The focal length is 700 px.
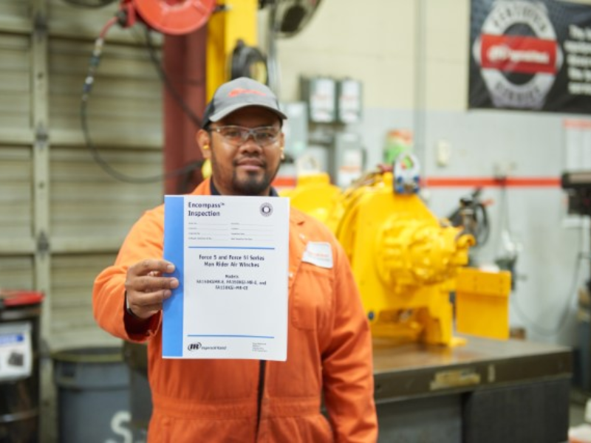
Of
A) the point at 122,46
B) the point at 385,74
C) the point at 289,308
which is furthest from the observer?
the point at 385,74

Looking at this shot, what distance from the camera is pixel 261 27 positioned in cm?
457

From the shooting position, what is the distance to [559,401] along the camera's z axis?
2559mm

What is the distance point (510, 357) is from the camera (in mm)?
2478

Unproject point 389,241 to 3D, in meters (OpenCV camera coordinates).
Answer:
(0.34, 0.07, 2.51)

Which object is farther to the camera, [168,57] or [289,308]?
[168,57]

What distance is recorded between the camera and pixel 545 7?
18.5 ft

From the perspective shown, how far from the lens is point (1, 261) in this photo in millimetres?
3911

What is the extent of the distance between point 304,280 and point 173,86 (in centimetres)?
284

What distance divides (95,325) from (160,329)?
2704 millimetres

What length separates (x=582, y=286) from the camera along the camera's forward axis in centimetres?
597

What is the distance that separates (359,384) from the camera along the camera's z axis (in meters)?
1.77

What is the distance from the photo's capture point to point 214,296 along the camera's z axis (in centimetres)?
142

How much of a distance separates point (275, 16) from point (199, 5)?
2.24 feet

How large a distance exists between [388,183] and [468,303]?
56 cm

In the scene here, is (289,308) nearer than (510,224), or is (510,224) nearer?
(289,308)

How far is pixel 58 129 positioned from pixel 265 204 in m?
2.89

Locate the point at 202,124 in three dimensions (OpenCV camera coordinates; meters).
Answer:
(-0.24, -0.25, 1.80)

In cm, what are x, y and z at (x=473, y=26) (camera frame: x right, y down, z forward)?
(136, -149, 534)

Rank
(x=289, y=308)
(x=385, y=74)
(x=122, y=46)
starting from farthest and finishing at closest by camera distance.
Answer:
(x=385, y=74) > (x=122, y=46) > (x=289, y=308)

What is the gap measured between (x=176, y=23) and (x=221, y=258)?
8.32 ft

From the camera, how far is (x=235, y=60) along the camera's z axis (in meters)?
3.81
